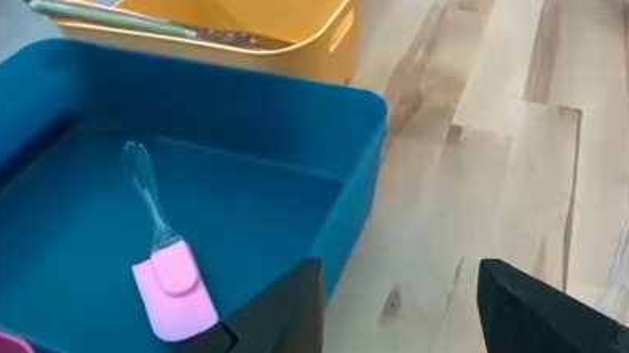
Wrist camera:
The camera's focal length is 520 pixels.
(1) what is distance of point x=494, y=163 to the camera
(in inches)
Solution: roughly 13.1 in
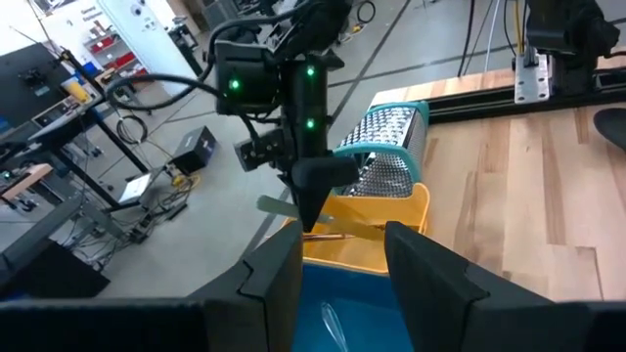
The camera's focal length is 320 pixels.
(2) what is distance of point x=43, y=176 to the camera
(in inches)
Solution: roughly 87.7 in
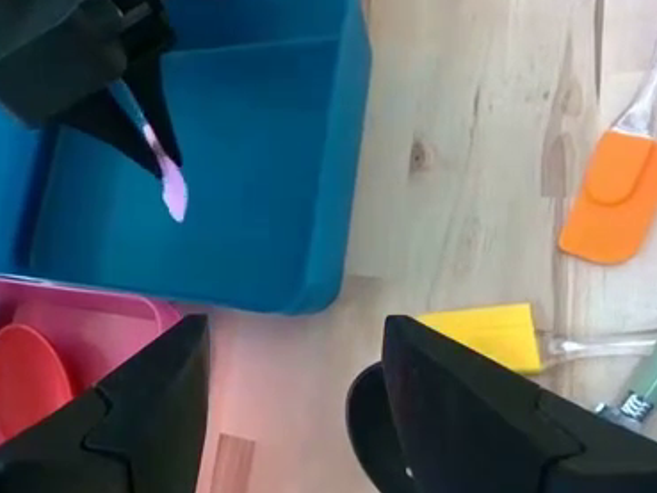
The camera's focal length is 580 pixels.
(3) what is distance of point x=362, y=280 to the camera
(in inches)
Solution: roughly 12.4 in
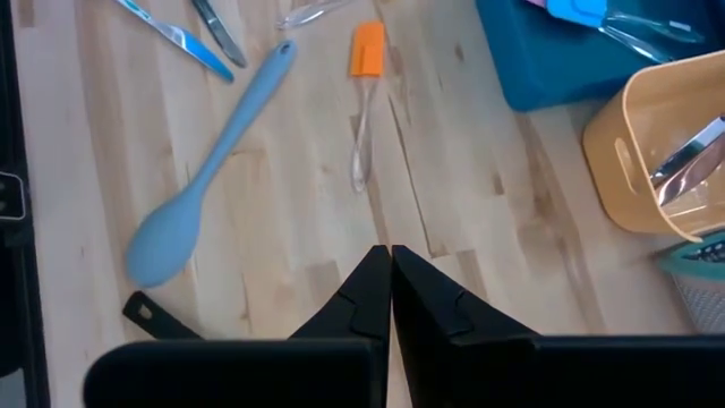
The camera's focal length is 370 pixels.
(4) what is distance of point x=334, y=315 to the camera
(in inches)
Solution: roughly 2.6 in
